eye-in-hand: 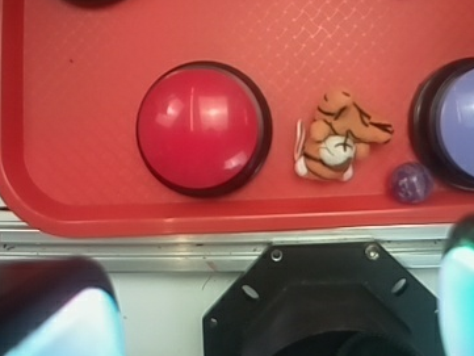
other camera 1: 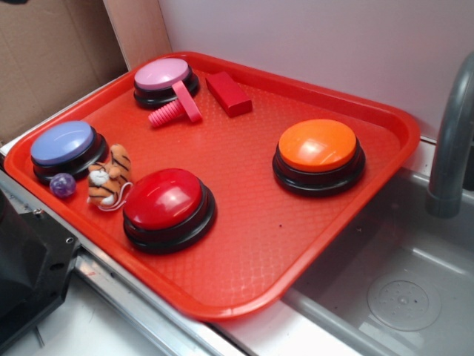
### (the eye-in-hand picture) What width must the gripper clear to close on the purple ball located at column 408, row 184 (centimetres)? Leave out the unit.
2.5

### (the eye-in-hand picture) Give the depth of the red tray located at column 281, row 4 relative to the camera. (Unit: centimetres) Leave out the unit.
28.2

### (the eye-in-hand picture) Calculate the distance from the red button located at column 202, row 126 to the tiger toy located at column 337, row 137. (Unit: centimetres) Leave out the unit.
7.8

